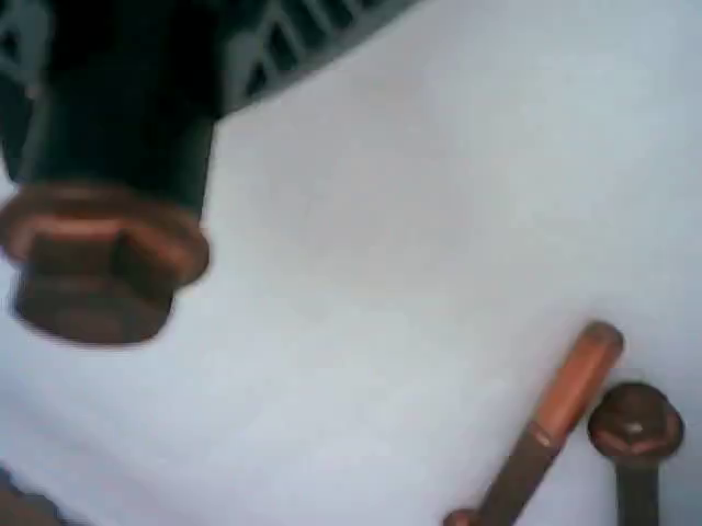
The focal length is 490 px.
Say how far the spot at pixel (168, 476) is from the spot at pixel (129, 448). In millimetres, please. 18 mm
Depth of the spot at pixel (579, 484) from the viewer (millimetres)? 211 mm
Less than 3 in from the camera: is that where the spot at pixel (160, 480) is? no
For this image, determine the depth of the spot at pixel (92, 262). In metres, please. 0.061 m
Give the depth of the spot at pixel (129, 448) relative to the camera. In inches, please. 7.4 in
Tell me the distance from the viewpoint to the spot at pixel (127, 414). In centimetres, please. 19.2 cm
